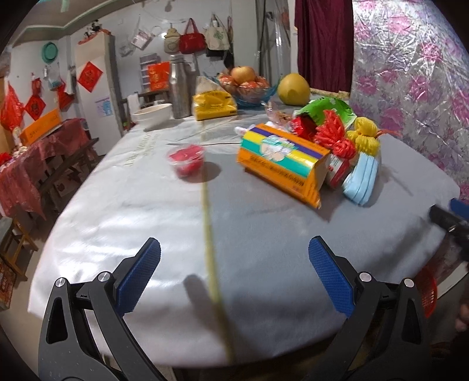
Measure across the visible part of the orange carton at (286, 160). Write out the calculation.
True span ≈ 6.2 cm
Opposite edges: (273, 185), (300, 137)
Apparent span = √((300 − 273)² + (185 − 137)²) = 55 px
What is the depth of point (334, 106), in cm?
23.1
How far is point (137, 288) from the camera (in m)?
0.07
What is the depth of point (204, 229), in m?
0.17
